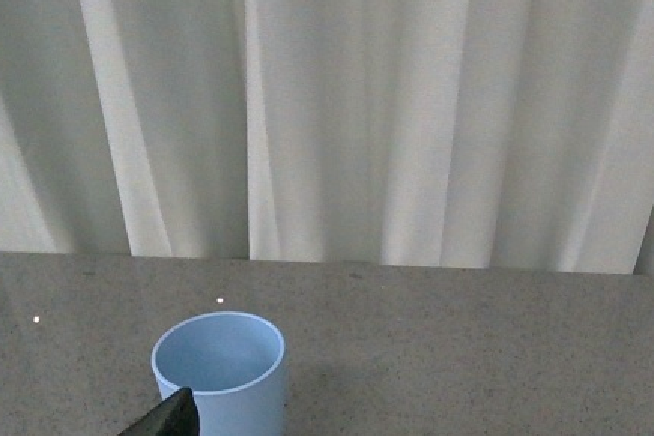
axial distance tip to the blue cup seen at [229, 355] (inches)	10.2
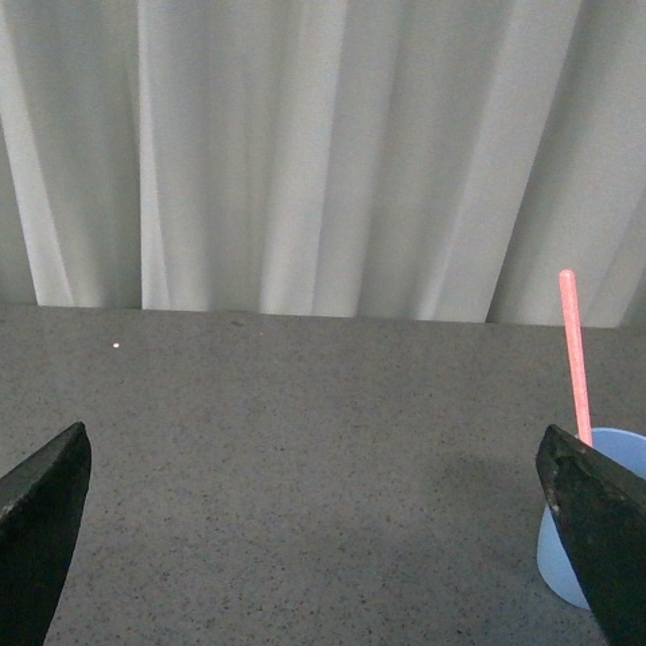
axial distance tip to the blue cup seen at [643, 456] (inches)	7.1
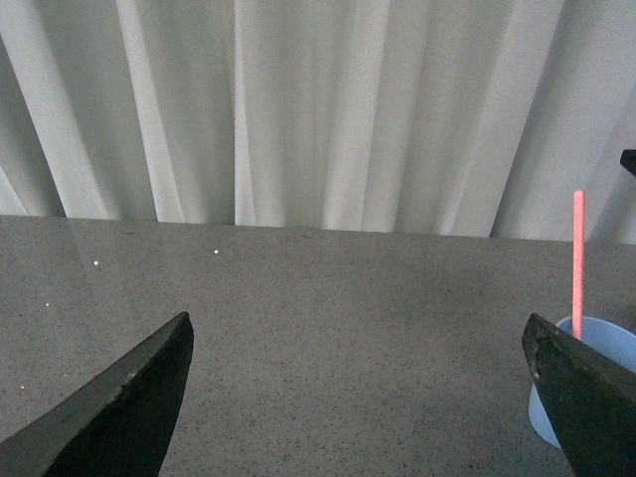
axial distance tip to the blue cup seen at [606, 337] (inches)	7.1
